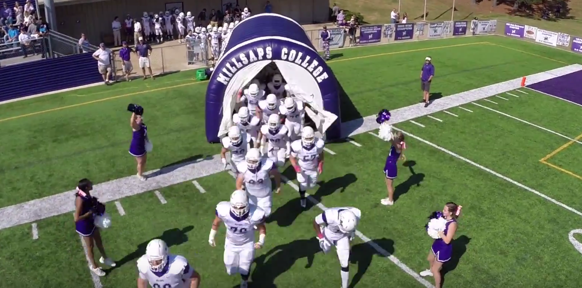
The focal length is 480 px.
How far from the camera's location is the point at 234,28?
16531 mm

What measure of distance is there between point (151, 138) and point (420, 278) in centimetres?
832

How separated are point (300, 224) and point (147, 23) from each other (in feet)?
64.3

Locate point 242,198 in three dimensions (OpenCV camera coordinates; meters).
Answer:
(-0.66, 0.74, 6.46)

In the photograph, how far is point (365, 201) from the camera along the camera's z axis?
10227mm

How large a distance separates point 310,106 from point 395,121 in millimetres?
3191

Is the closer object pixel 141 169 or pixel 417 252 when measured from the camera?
pixel 417 252

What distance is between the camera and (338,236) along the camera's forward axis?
711 centimetres

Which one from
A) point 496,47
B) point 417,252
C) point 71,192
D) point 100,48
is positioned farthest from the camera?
point 496,47

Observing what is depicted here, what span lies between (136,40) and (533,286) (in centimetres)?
2107

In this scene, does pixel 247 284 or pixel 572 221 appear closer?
pixel 247 284

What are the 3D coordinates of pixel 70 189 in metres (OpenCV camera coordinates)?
(-4.85, 1.01, 10.55)

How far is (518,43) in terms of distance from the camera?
89.6 feet

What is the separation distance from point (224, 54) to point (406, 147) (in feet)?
18.0

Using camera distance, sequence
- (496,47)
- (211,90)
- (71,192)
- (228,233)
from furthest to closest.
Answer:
(496,47) → (211,90) → (71,192) → (228,233)

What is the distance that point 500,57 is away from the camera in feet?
77.3

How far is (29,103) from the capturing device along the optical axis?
53.5 feet

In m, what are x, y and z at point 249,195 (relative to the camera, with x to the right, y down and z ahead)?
(-0.73, 0.89, 8.35)

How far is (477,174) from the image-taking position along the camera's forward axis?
37.9 ft

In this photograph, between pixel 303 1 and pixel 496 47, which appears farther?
pixel 303 1

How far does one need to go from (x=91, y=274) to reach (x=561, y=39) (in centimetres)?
2739

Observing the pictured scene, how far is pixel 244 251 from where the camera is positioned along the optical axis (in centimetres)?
693

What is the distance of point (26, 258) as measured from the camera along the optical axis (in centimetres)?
831
